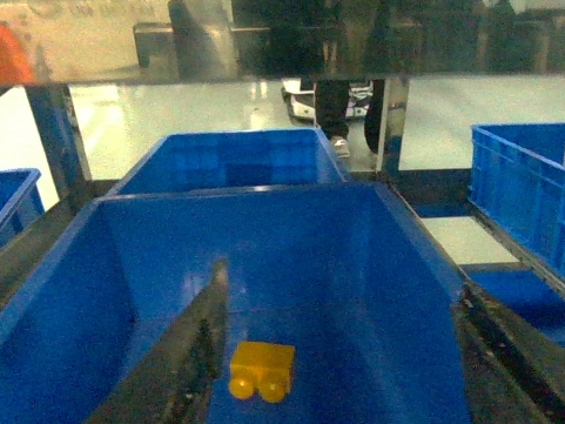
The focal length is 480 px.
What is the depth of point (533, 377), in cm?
7.2
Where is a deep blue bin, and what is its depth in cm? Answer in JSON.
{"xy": [416, 246], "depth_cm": 44.5}
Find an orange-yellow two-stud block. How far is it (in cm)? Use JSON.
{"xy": [262, 371], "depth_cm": 49.0}
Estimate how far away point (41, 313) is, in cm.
39.0
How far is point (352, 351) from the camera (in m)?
0.556
